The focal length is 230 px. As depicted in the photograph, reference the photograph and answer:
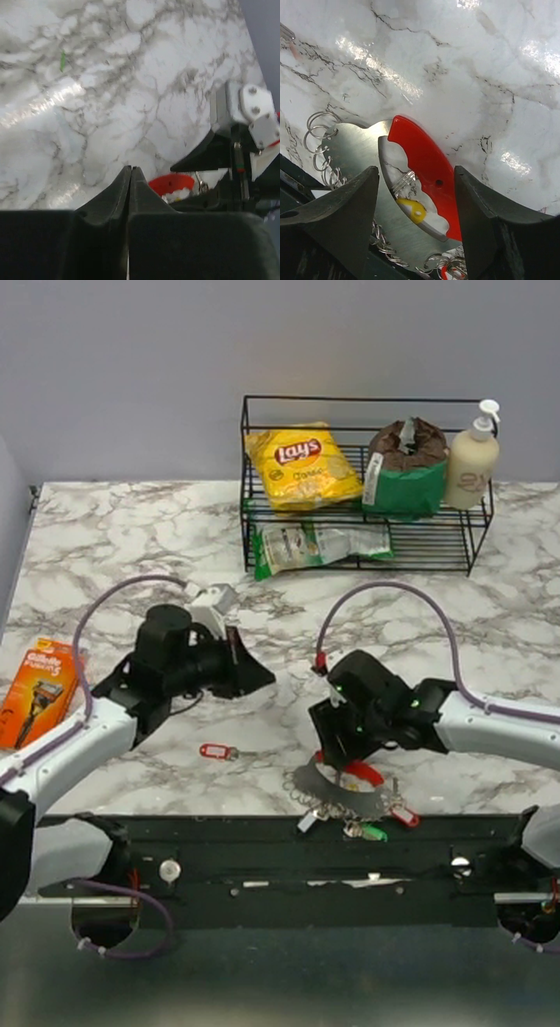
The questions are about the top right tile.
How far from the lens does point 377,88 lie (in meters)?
0.17

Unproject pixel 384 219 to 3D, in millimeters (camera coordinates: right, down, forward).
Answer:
(-31, 71, 204)

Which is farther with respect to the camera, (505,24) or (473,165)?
(473,165)

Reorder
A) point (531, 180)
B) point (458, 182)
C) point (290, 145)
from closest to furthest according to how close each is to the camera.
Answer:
point (458, 182), point (531, 180), point (290, 145)

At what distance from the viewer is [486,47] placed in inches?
5.49

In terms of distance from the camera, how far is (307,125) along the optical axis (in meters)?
0.19

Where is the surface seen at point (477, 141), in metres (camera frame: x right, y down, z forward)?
(0.040, 0.001, 0.162)

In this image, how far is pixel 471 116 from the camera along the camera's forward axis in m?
0.16

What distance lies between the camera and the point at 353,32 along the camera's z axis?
155 mm

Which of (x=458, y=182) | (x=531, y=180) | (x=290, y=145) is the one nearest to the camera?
(x=458, y=182)

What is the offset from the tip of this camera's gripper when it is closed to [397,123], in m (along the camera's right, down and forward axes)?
(-0.013, -0.032, 0.018)

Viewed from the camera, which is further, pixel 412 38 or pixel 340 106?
pixel 340 106

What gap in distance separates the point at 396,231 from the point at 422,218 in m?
0.03

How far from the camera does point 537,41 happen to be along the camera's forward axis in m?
0.13

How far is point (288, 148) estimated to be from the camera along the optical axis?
0.20 m

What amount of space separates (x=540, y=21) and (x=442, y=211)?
0.488 feet

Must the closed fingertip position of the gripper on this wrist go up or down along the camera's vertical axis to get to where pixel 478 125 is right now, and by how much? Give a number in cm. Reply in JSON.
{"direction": "up", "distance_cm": 3.0}

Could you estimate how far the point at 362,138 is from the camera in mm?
182

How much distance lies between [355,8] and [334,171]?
12.7cm

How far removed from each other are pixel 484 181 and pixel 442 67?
89 millimetres

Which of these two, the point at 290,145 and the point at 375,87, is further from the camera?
the point at 290,145

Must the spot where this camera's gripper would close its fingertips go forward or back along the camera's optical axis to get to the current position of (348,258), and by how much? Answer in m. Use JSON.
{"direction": "back", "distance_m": 0.058}

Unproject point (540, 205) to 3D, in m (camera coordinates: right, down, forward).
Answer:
(0.091, 0.049, 0.168)

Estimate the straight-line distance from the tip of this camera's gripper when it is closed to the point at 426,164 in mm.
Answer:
27

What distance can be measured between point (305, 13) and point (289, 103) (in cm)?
7.0

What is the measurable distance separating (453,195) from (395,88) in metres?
0.09

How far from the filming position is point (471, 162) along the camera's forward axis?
0.17 m
